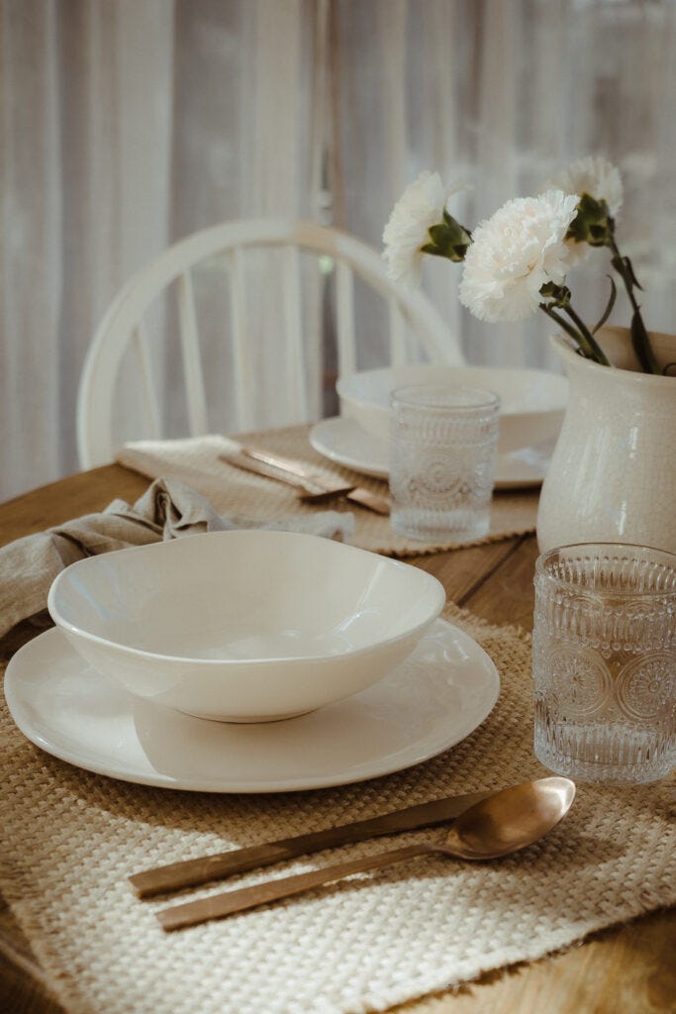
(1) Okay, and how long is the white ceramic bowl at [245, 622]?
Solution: It measures roughly 20 centimetres.
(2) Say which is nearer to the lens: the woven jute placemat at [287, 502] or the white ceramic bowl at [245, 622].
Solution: Should be the white ceramic bowl.
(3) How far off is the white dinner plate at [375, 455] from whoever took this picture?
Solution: Somewhere near 136 centimetres.
